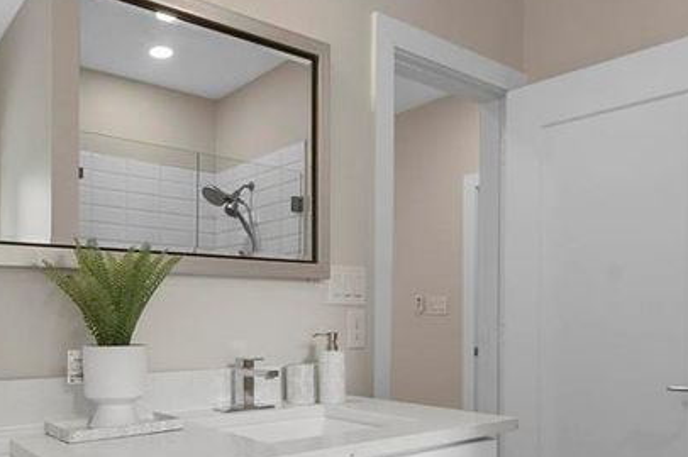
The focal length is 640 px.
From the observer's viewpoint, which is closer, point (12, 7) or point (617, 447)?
point (12, 7)

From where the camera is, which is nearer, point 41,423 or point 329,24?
point 41,423

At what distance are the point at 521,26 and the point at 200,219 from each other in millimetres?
1798

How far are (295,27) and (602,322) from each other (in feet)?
4.65

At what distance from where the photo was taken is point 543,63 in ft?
9.16

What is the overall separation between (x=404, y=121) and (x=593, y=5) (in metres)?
2.20

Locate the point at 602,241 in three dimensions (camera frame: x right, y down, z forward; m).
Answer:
(0.84, 0.07, 2.41)

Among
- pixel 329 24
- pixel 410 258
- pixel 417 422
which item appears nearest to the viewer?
pixel 417 422

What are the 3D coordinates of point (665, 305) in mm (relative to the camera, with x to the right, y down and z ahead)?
(976, 266, 2255)

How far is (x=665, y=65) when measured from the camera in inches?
93.4

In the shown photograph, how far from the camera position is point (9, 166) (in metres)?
1.21

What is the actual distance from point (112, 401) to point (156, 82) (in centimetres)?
78

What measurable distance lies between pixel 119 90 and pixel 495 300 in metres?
1.76

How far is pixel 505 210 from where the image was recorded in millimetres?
2674

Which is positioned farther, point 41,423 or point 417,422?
point 417,422

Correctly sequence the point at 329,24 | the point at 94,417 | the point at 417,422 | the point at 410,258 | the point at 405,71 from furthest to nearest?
the point at 410,258 > the point at 405,71 > the point at 329,24 > the point at 417,422 > the point at 94,417

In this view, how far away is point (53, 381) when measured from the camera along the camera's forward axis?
1.23 m

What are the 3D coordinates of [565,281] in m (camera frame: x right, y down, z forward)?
(0.75, 0.21, 2.47)

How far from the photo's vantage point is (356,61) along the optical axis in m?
2.09

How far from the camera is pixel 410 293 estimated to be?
15.2 ft

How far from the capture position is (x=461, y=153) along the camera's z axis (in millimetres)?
4491

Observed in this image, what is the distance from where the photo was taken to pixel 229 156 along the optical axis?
65.6 inches

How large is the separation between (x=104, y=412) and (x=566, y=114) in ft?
6.54
